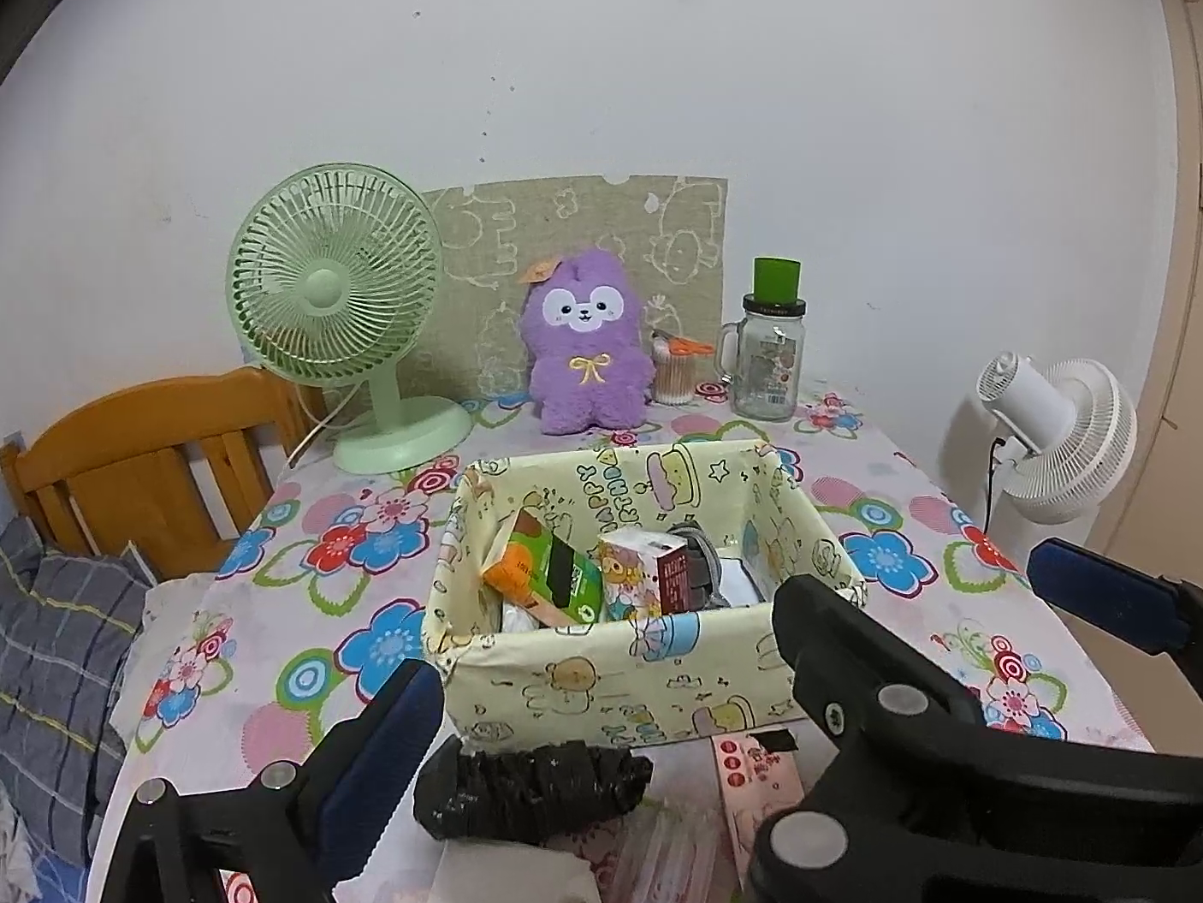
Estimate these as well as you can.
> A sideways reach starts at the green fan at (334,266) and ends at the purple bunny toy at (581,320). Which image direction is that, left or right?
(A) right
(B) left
A
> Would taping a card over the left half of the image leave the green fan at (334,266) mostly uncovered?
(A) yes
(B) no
B
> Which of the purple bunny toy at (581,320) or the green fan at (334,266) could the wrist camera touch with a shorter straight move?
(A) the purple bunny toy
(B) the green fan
B
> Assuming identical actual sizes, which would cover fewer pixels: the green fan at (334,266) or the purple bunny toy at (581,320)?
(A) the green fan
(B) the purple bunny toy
B
